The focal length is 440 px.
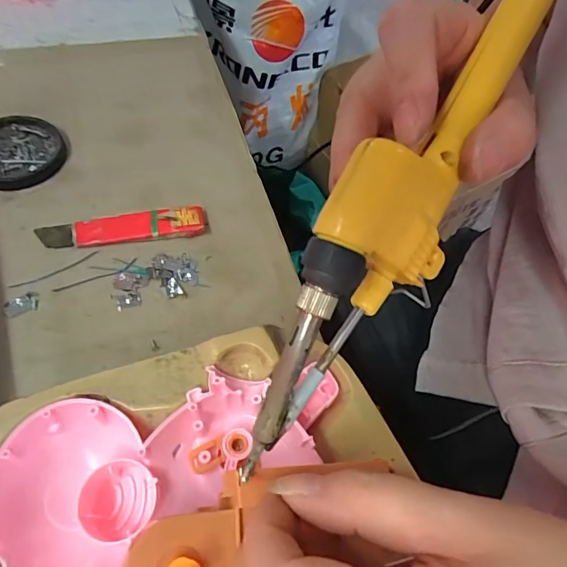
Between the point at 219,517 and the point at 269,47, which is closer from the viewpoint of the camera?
the point at 219,517

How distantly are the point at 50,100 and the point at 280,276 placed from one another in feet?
0.79

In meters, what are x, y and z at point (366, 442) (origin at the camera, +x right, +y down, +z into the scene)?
(0.038, 0.073, 0.200)

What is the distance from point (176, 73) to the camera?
384 millimetres

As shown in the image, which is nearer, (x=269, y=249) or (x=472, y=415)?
(x=472, y=415)

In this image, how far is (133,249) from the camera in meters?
0.29

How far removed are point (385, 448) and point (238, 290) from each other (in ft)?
0.42

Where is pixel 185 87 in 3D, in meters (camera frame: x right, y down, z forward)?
(-0.085, -0.169, 0.378)

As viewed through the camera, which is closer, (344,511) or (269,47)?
(344,511)

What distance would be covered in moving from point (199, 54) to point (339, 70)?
0.45 meters

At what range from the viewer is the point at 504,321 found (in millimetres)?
233

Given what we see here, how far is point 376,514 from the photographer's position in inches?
4.80

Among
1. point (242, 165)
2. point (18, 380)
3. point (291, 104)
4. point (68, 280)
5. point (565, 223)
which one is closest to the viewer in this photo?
point (565, 223)

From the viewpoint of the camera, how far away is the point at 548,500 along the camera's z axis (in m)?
0.23

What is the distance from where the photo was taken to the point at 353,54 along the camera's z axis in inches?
36.01

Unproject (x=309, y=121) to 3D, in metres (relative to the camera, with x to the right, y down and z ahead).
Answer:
(0.050, -0.311, 0.837)

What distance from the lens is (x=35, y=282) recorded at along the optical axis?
266mm

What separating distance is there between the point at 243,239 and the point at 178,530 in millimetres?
198

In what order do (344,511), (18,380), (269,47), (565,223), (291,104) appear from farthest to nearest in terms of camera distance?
(291,104) → (269,47) → (18,380) → (565,223) → (344,511)

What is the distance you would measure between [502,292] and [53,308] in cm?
25.7

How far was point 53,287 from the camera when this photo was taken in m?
0.27

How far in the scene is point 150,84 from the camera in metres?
0.38

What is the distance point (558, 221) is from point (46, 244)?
0.29 m
